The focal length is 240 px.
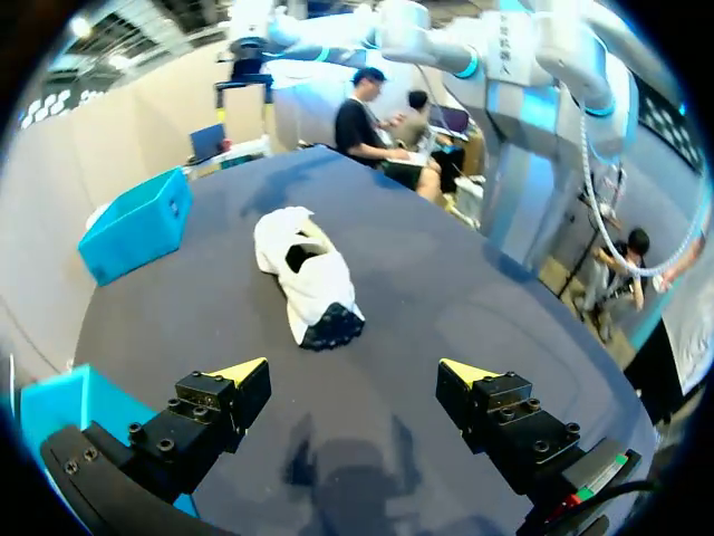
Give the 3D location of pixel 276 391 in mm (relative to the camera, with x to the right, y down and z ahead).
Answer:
(-90, 135, 236)

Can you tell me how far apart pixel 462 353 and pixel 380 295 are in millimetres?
145

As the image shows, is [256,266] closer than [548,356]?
No

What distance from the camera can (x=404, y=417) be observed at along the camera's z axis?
0.707ft

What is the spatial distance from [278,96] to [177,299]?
2.137 m

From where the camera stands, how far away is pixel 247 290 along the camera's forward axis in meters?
0.355

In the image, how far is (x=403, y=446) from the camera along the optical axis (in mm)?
191

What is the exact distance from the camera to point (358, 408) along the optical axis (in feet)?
0.740

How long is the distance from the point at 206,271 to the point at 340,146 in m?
1.301

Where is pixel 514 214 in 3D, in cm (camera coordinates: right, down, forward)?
(51.4, -18.8, 61.5)

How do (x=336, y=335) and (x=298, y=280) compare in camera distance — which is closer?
(x=298, y=280)

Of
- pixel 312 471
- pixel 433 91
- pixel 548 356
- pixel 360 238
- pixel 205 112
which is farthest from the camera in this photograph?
pixel 433 91

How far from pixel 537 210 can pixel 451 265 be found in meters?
0.473

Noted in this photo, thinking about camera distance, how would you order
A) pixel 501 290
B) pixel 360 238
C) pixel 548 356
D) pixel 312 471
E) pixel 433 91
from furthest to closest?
1. pixel 433 91
2. pixel 360 238
3. pixel 501 290
4. pixel 548 356
5. pixel 312 471

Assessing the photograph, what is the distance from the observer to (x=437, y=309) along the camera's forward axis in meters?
0.326

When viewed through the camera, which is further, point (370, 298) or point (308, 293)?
point (370, 298)

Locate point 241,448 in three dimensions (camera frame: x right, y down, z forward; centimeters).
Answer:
(-12.1, 18.7, 17.9)

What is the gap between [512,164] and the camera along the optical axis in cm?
54.5

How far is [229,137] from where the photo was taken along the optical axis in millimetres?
1797

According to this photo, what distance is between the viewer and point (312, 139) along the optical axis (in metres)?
1.961

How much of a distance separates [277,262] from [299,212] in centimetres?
13.7

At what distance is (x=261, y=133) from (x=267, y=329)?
2.278 metres

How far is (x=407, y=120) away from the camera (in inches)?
66.63
